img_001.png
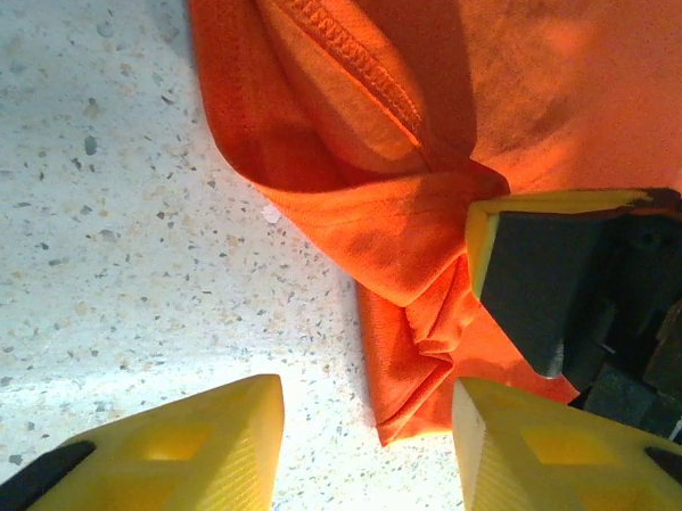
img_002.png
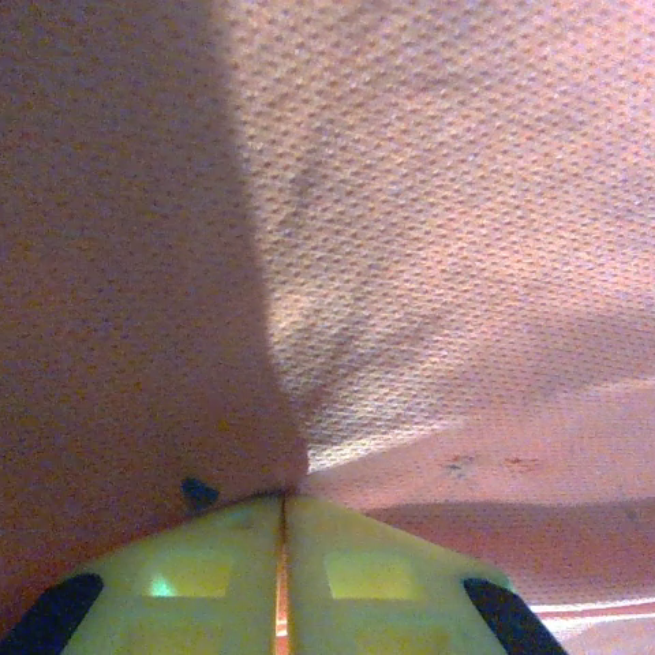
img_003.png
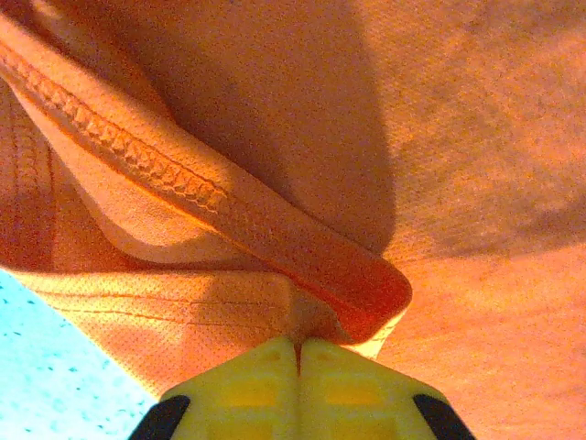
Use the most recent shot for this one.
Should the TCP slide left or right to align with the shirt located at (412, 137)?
Right.

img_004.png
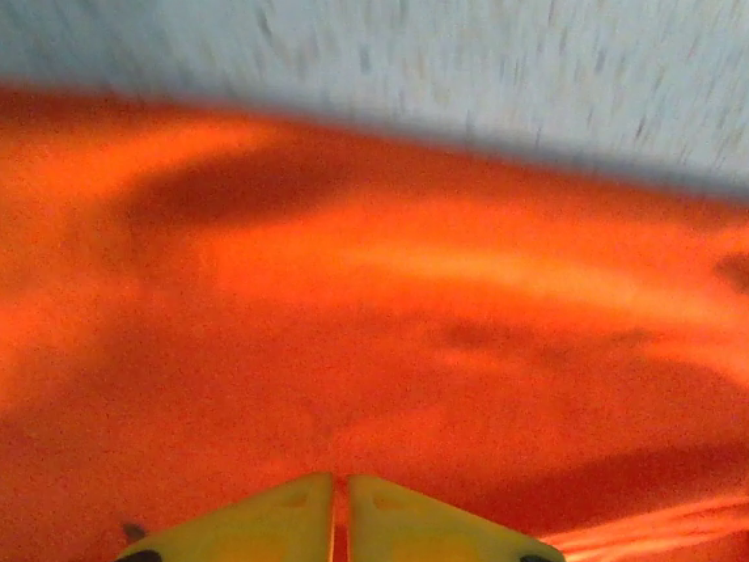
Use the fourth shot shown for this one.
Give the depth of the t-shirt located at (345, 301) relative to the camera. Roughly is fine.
Approximately 14 cm.

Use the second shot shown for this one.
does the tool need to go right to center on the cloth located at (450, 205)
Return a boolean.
True

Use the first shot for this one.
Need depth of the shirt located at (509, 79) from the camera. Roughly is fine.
Approximately 22 cm.

